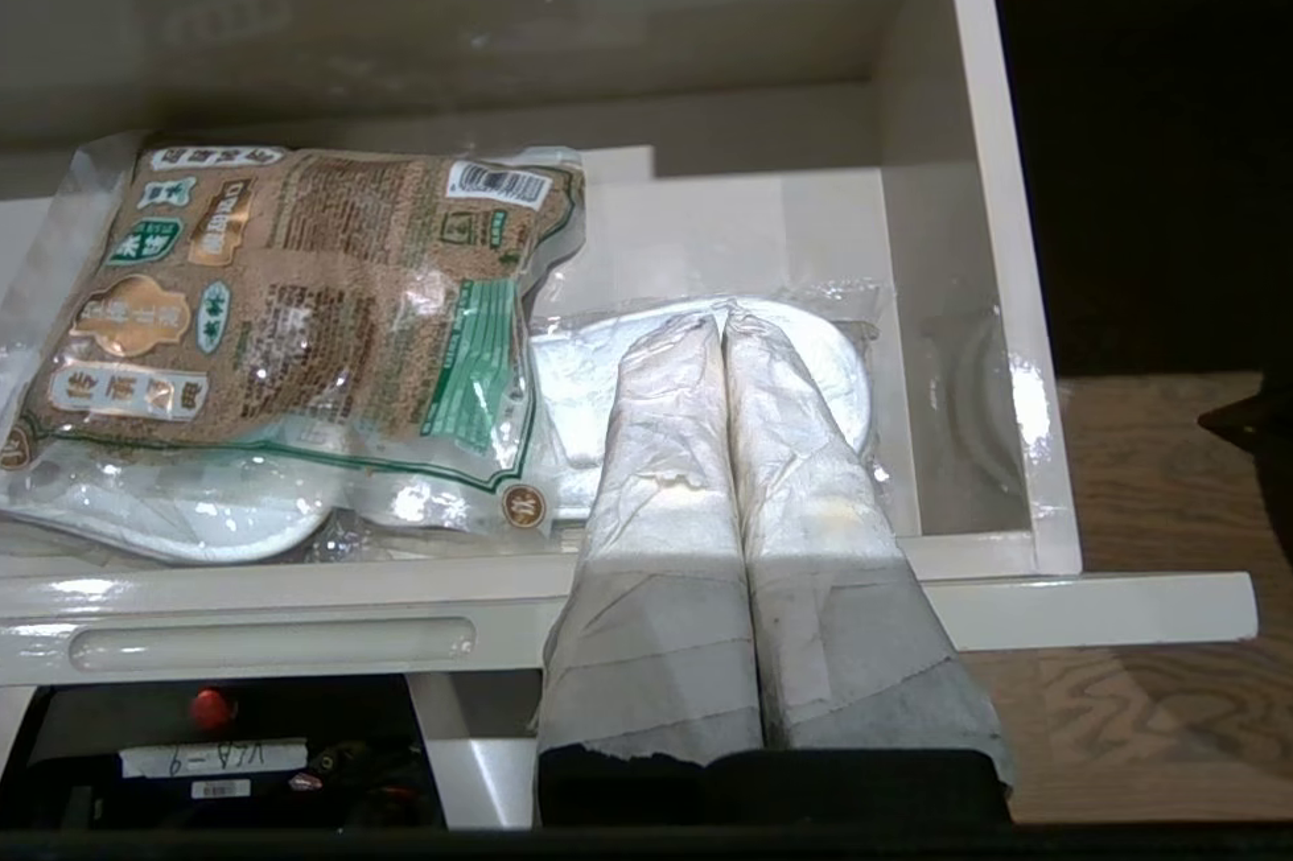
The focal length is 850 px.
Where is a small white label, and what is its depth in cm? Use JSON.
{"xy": [181, 761], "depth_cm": 59.1}
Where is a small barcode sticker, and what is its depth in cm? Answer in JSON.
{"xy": [474, 180], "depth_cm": 46.5}
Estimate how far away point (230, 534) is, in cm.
41.9
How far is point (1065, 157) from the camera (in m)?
0.921
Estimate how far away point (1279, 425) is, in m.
0.841
